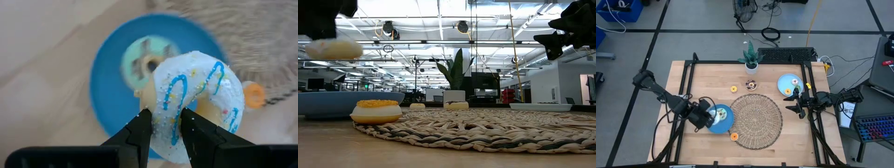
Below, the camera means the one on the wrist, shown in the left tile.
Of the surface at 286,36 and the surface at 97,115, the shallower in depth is the surface at 97,115.
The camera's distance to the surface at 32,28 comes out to nine inches.
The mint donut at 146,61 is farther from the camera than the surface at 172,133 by four inches.
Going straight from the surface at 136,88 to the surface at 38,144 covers six inches.
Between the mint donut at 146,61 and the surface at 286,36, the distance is eleven inches.
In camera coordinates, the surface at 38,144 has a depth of eight inches.
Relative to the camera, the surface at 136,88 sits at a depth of eight inches.
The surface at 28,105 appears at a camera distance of eight inches.
